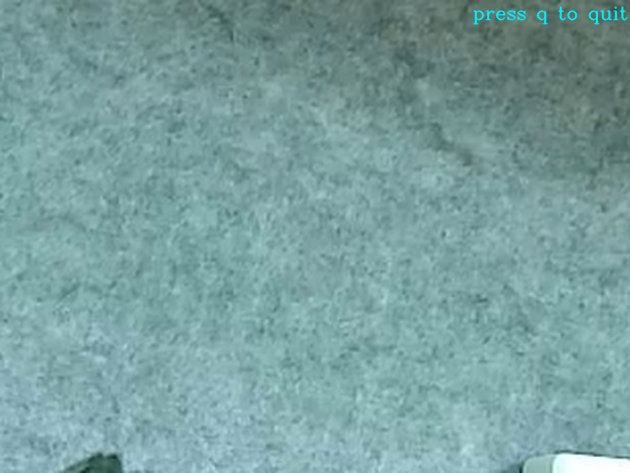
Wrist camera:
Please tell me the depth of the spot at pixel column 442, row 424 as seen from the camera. 26.0 cm
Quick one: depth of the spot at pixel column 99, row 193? 25.1 cm
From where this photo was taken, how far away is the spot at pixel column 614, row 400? 27.8 cm
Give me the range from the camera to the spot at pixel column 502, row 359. 27.1 cm
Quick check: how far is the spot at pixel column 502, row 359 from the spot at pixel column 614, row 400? 3.6 cm
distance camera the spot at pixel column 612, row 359 28.2 cm
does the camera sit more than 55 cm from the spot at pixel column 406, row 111 nope
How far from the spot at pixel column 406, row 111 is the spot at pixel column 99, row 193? 9.7 cm
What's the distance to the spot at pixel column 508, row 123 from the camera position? 29.6 cm
